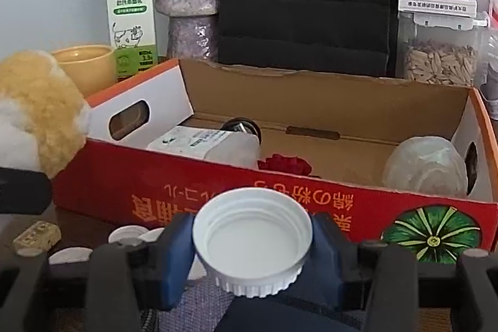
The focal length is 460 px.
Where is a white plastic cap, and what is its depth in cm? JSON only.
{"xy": [252, 240], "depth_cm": 12.4}
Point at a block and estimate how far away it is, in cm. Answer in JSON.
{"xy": [38, 235], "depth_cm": 29.6}
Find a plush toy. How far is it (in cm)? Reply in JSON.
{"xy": [22, 119], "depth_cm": 18.1}
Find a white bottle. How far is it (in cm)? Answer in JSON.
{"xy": [209, 144], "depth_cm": 36.5}
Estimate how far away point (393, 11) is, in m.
0.58
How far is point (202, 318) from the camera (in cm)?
21.8
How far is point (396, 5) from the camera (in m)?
0.59
